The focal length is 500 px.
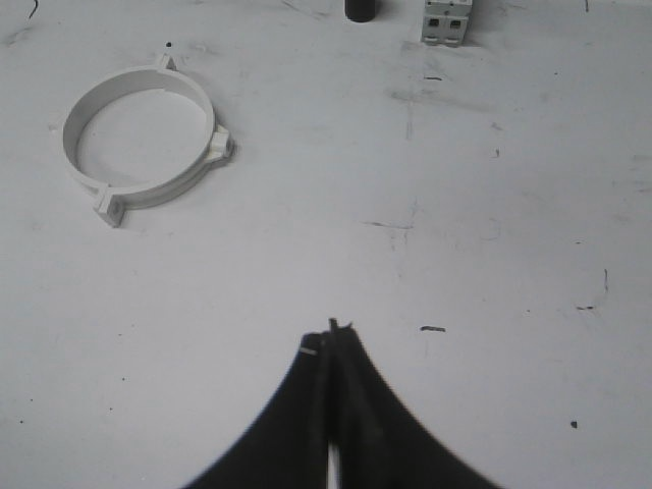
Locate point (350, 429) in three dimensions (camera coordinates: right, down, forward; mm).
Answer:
(4, 29, 75)

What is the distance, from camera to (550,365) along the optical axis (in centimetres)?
30.8

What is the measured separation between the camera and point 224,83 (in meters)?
0.43

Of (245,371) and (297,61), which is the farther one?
(297,61)

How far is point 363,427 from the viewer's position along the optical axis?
0.245 ft

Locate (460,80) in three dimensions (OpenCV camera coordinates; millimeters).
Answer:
(115, -126, 419)

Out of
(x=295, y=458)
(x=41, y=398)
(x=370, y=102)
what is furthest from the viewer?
(x=370, y=102)

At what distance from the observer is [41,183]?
38.5 cm

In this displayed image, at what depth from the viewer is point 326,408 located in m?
0.08

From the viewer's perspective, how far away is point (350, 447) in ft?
0.23

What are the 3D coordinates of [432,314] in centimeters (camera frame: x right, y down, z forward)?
(7.1, 5.3, 32.6)

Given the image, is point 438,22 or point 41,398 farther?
point 438,22

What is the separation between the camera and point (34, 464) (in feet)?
0.96

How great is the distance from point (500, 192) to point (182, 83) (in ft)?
0.86

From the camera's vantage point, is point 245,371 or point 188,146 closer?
point 245,371

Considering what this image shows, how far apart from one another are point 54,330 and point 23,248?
2.80 inches

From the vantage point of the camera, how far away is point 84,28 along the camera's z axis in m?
0.47

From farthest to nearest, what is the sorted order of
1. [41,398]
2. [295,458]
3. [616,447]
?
[41,398], [616,447], [295,458]

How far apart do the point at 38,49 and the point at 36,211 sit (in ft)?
0.57

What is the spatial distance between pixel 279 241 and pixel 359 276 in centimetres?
6.2

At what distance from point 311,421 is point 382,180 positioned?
1.016 ft

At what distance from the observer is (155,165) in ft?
1.28

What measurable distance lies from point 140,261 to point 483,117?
0.28 m
